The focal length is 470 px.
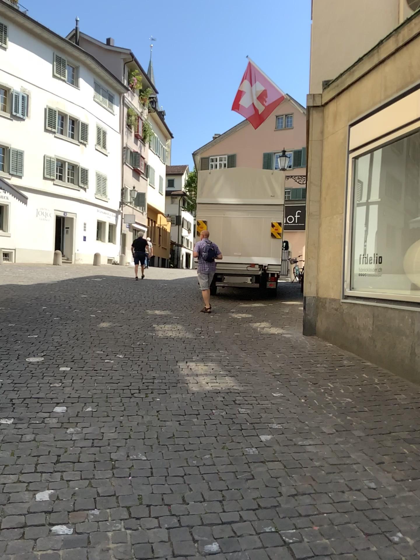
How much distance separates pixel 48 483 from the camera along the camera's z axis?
2.63 meters

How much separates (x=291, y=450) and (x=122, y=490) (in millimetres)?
1233

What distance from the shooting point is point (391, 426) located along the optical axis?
146 inches

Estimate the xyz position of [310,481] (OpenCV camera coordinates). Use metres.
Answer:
(0.61, 1.24, 2.85)

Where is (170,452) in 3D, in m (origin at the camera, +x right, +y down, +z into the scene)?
(-0.27, 1.17, 3.11)

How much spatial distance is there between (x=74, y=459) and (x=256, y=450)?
1.21m

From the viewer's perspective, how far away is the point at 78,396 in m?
4.10

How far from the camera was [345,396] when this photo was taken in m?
4.41

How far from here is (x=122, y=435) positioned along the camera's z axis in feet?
11.0

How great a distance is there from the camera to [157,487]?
267cm

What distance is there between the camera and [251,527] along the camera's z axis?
2.34 meters

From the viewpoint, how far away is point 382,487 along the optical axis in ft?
9.22

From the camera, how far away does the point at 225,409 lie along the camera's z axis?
3973 mm

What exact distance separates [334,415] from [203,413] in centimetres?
111

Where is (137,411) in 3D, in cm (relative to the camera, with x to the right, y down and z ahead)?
(-60, 109, 382)
